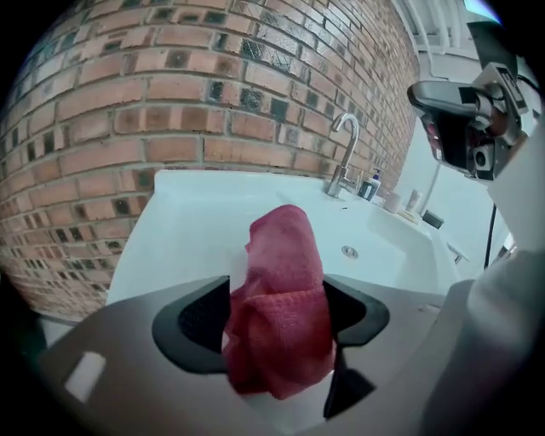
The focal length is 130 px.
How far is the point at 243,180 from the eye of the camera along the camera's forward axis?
0.298 metres

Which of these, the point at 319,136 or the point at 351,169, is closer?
the point at 319,136

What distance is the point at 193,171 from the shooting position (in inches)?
9.62

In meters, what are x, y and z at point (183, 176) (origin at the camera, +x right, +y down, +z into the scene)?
(-0.187, -0.081, 0.230)

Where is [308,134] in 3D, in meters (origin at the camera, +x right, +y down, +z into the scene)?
(0.104, -0.242, 0.336)

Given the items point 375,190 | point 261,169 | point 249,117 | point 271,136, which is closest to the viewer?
point 249,117

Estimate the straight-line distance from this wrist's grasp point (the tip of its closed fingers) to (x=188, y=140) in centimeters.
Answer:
29.3

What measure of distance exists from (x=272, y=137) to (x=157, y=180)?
0.281 metres

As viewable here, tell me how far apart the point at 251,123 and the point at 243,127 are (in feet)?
0.075

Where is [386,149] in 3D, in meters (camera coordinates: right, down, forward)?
(0.727, -0.428, 0.616)

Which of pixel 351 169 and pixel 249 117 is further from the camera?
pixel 351 169

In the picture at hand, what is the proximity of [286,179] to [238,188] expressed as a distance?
150 mm

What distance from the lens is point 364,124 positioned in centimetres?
42.1

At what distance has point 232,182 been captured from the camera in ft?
0.933

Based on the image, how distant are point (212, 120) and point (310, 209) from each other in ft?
0.964

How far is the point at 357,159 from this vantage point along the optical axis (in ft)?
1.682

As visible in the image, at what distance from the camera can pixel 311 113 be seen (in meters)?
0.302

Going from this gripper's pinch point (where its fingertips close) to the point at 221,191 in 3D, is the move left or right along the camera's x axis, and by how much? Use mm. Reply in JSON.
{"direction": "left", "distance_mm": 120}

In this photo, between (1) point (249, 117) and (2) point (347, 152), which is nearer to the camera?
(1) point (249, 117)

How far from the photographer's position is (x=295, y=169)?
15.14 inches

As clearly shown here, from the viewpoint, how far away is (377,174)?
55.1 cm

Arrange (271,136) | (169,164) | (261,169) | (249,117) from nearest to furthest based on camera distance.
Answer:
(169,164), (249,117), (271,136), (261,169)

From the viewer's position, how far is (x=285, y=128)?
0.975 ft

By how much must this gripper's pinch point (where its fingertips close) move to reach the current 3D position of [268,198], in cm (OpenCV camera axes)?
(-1.9, -9.3, 18.7)

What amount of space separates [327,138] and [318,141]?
1.80 inches

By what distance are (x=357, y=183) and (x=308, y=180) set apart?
0.562ft
